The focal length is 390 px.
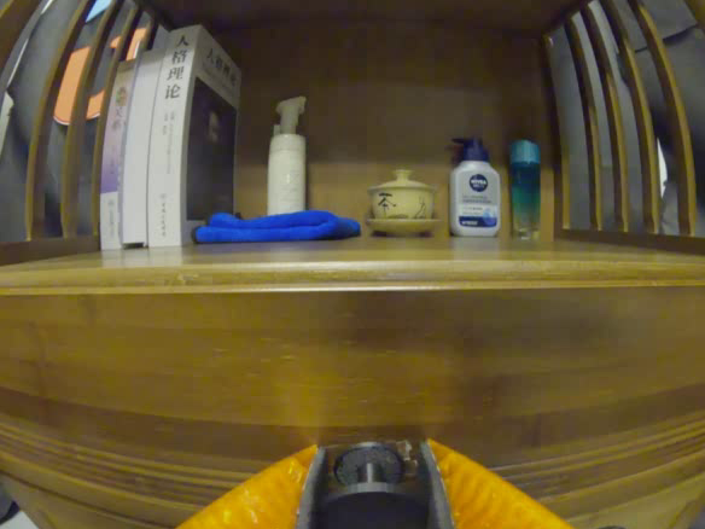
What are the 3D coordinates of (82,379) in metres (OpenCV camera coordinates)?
(-0.118, 0.053, 0.130)

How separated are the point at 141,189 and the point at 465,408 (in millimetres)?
339

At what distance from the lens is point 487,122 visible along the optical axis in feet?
1.501

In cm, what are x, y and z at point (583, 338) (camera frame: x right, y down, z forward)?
(8.6, 3.0, 12.4)

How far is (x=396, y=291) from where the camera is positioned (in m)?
0.126

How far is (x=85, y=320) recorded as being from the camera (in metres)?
0.129

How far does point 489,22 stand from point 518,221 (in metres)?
0.342

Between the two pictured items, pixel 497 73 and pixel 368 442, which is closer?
pixel 368 442

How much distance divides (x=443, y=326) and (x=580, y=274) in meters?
0.058

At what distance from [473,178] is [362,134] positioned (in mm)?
151

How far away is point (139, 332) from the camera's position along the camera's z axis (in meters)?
0.128

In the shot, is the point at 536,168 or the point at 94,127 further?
the point at 536,168

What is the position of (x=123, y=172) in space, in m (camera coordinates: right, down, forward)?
(-0.221, -0.107, 0.318)

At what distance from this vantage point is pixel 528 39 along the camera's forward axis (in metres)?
0.436

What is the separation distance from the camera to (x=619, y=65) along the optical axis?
275 mm

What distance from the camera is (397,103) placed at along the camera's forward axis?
1.508ft

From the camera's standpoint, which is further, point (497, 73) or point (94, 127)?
point (497, 73)

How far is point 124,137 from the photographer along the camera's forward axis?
314 millimetres

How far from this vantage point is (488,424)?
0.127 metres

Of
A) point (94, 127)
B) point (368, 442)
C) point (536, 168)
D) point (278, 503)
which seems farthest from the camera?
point (536, 168)

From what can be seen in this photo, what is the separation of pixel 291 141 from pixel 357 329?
364 millimetres

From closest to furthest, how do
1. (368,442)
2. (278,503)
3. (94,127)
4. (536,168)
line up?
1. (278,503)
2. (368,442)
3. (94,127)
4. (536,168)

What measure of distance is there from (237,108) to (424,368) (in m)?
0.464
